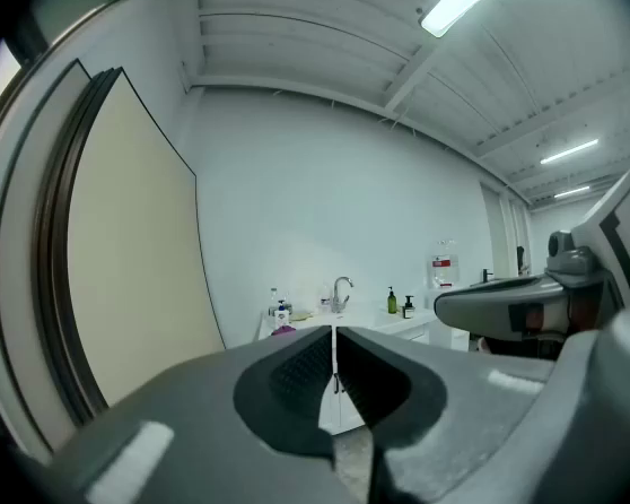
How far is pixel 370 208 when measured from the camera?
1.421 metres

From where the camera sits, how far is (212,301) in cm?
106.8

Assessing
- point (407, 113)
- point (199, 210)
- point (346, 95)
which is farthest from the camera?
point (407, 113)

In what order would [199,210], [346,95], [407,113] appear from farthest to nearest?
[407,113] > [346,95] > [199,210]

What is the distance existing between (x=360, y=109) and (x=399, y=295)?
2.060m

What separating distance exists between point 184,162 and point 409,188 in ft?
6.537

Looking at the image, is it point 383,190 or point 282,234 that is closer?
point 282,234

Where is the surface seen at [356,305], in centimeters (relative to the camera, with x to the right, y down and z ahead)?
(31.7, 42.5, 128.5)

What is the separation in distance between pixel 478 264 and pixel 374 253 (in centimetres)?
187.9

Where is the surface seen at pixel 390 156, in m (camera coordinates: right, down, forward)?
(0.788, -1.021, 1.546)

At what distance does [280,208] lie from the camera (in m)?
1.231

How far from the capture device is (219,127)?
1146mm

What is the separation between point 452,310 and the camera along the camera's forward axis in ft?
0.349

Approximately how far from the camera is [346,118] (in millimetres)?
1459

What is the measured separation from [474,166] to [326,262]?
132.29 inches

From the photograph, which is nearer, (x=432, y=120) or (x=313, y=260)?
(x=313, y=260)

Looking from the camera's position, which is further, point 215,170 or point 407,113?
point 407,113

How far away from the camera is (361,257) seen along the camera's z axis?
4.467 feet

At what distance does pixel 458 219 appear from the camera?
5.800ft

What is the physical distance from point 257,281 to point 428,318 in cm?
114.9

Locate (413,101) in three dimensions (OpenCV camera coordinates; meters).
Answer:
(1.095, -1.733, 1.332)

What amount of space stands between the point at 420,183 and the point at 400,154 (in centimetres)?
41.1

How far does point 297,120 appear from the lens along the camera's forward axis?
132.2 centimetres
